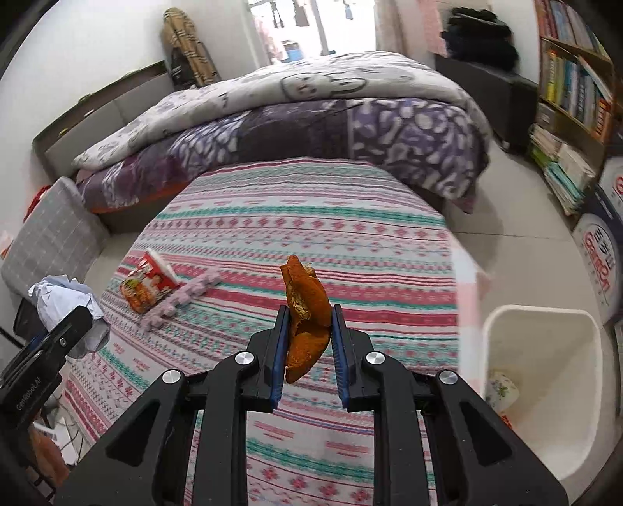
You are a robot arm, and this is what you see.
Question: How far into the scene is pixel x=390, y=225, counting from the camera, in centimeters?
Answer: 31.6 centimetres

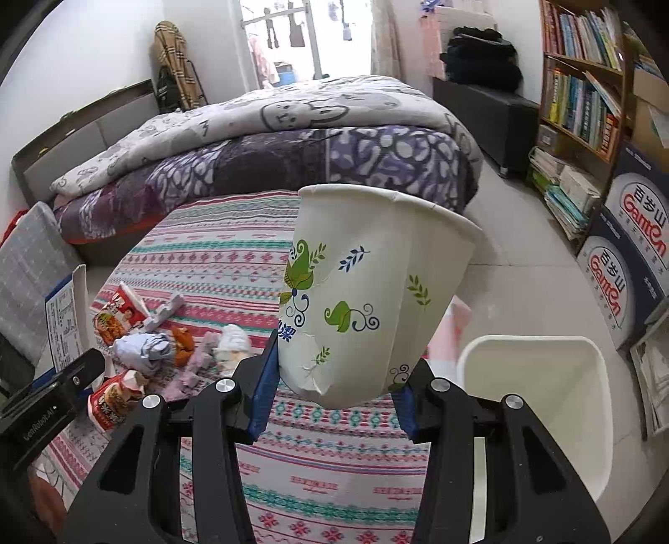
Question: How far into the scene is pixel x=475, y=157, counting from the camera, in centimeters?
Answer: 52.5 centimetres

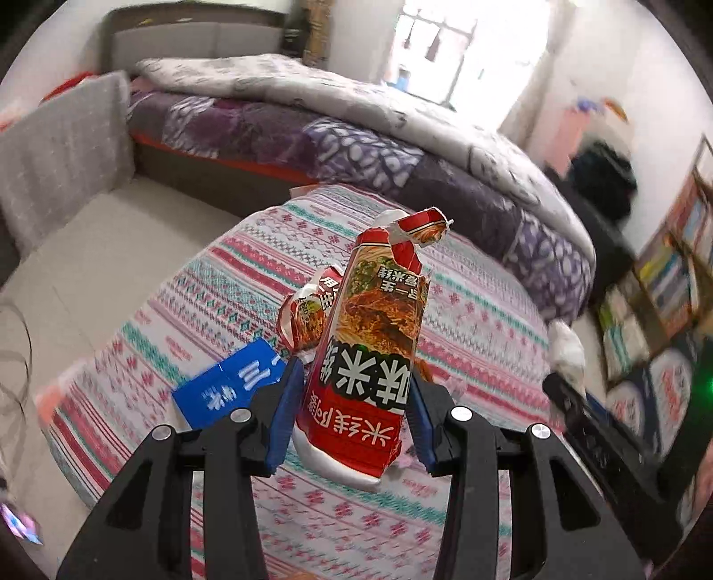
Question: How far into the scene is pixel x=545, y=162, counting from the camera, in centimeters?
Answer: 178.6 centimetres

